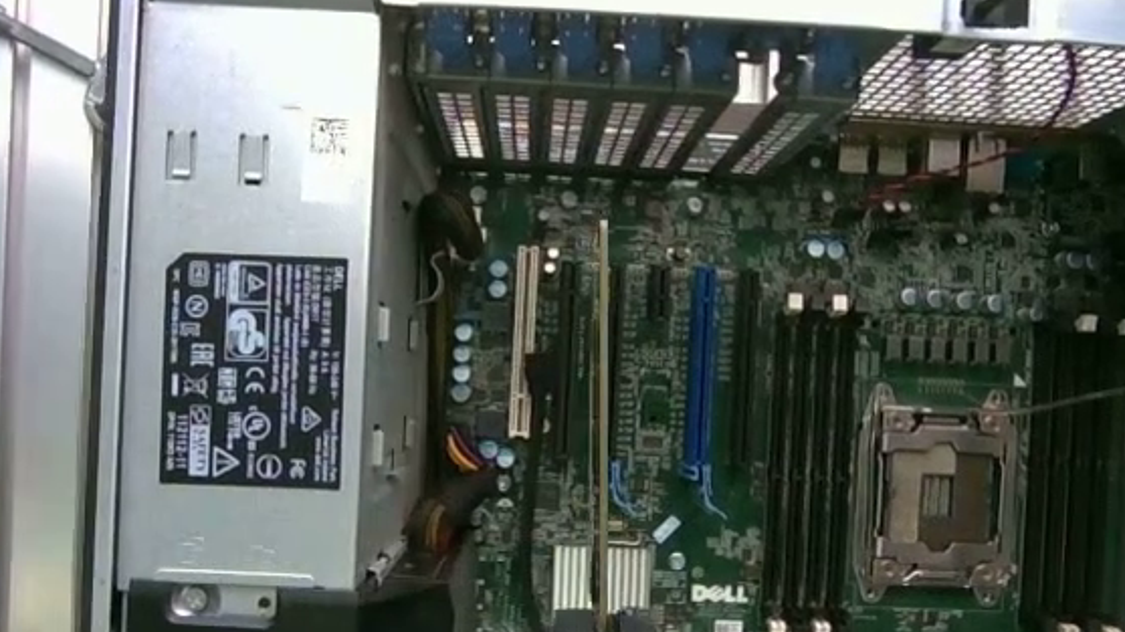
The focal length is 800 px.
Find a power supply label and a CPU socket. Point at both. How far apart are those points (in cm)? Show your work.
Power supply label: pixel (251, 398), depth: about 22.0 cm
CPU socket: pixel (934, 467), depth: about 37.0 cm
Gap in the image plane: about 26.3 cm
Depth gap = 37.0 - 22.0 = 15.0 cm
Straight-line distance = sqrt(gap in the image plane^2 + depth gap^2) = sqrt(26.3^2 + 15.0^2) = 30.3 cm
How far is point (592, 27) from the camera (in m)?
0.244
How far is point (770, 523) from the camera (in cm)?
36.7
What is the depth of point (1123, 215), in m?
0.377
